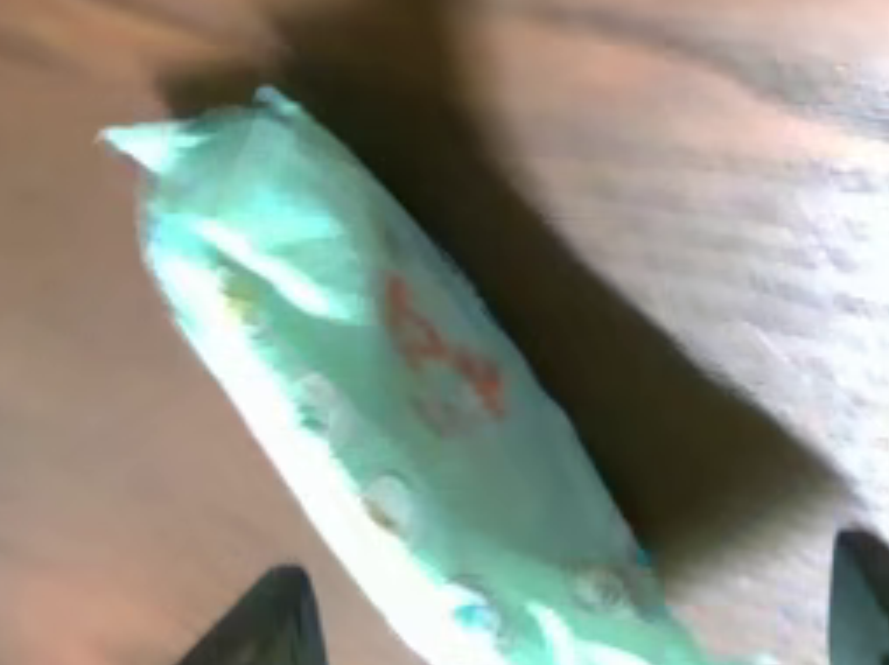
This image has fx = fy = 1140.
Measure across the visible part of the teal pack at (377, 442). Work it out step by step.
Actual size ≈ 3.8 cm
Edges: (300, 497), (512, 349)
Size in pixels = √((512 - 300)² + (497 - 349)²) = 259 px
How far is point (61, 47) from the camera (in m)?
0.219
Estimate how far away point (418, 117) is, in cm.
17.4
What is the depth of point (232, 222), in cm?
15.0
